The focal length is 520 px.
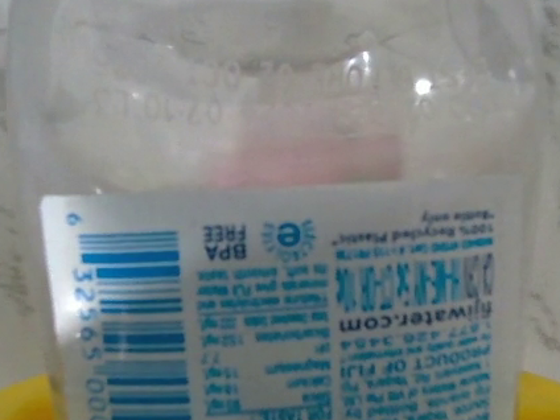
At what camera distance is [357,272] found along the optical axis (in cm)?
4.9

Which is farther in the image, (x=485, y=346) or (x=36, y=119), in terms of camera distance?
(x=36, y=119)

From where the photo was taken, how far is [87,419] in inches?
1.95

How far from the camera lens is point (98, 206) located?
49 millimetres

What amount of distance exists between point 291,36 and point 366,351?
6.0cm

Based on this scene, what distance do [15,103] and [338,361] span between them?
7.3 centimetres

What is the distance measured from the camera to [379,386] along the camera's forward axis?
49 mm

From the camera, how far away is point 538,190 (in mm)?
105

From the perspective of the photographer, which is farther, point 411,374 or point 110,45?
point 110,45

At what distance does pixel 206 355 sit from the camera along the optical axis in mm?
49

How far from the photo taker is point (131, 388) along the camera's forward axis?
49 mm

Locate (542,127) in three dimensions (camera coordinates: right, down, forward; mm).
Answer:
(53, -17, 102)

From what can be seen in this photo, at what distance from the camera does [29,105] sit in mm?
90

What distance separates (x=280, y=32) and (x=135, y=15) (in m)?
0.025

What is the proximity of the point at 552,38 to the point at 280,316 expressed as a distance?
8.6 centimetres

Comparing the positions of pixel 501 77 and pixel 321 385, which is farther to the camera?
pixel 501 77

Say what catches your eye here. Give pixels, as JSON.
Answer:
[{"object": "clear bottle", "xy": [276, 227]}]

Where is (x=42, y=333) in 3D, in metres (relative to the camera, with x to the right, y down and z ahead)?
(-0.044, 0.023, 0.098)
